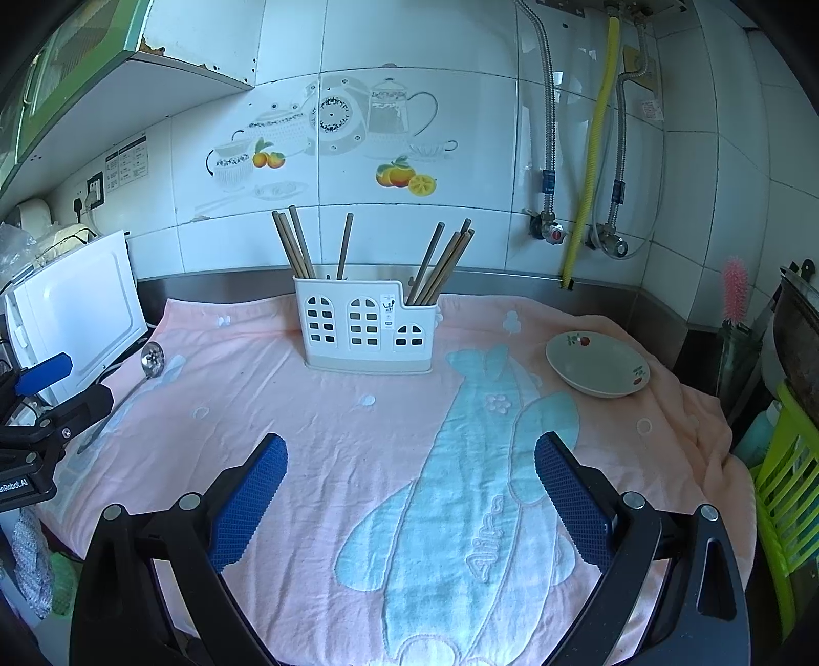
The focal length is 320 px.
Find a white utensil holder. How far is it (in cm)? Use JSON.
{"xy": [357, 325], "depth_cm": 41.8}
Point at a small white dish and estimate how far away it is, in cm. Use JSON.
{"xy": [595, 363], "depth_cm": 47.0}
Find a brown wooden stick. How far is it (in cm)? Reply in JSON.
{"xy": [311, 273], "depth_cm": 38.6}
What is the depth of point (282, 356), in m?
0.481
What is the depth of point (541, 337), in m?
0.529
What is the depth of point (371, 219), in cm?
50.0
